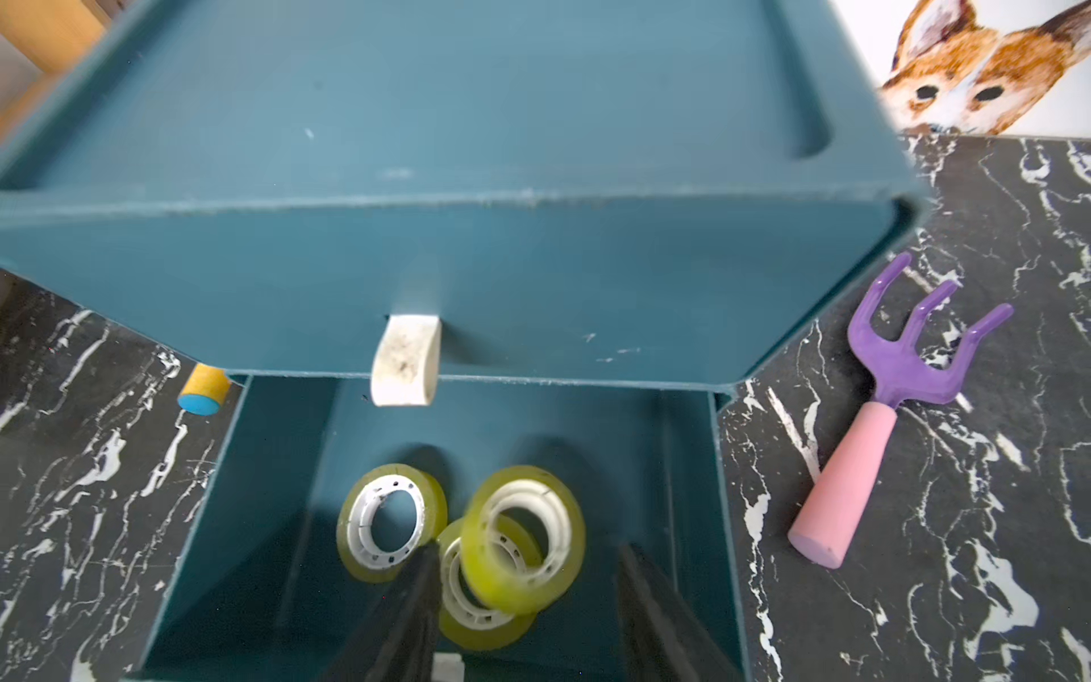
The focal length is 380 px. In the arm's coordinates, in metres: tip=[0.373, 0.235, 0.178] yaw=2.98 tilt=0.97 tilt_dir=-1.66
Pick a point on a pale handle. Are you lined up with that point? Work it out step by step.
Pale handle: pixel (824, 529)
Going straight down, the gripper lands at: (560, 568)
Offset right in the image ≈ 0.148 m
Offset up in the image ≈ 0.019 m
Image right, in the arm's axes = (cos(yaw), sin(yaw)) = (cos(2.98), sin(2.98)) = (-0.987, 0.161)
Image up, in the arm's axes = (-sin(yaw), cos(yaw)) = (-0.161, -0.987)
Move = offset right × image right + offset up × image up = 0.148 × (-0.987, 0.161) + 0.019 × (-0.161, -0.987) = (-0.149, 0.005) m
Goal = tip + move = (0.373, 0.235) + (-0.149, 0.005) = (0.224, 0.240) m
Distance to move = √((-0.149)² + 0.005²) = 0.149 m
Lined up (within 0.02 m)? 0.149 ≥ 0.02, so no
